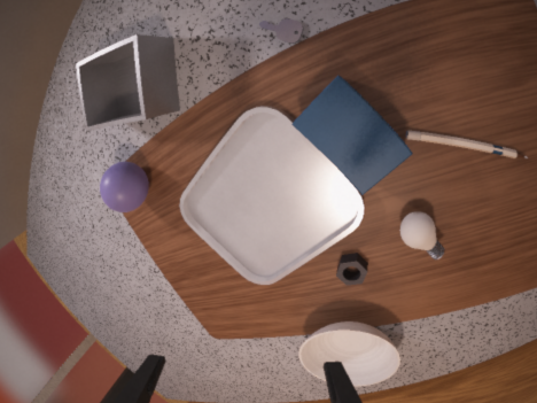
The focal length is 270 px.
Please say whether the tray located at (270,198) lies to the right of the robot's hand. yep
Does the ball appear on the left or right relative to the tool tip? left
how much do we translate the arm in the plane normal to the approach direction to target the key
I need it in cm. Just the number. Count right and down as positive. [2.8, -21.1]
